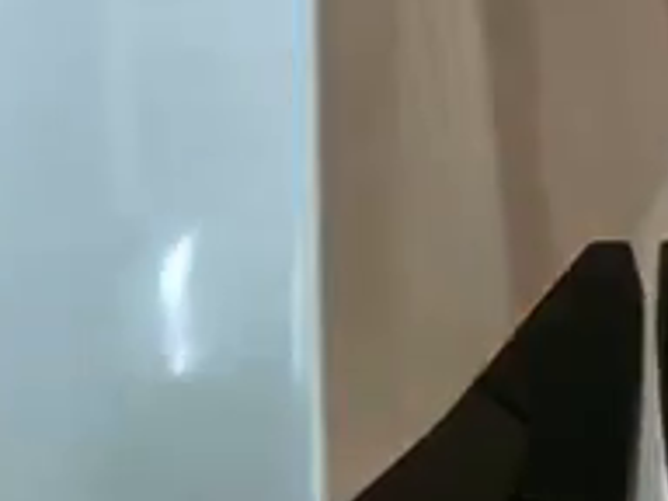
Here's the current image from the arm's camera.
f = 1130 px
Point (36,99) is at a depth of 247mm.
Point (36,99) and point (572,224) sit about 114mm from each other.
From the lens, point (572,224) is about 242mm away.
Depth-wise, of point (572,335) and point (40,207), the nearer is point (572,335).
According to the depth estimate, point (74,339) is 241mm from the camera.
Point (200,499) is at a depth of 236mm.
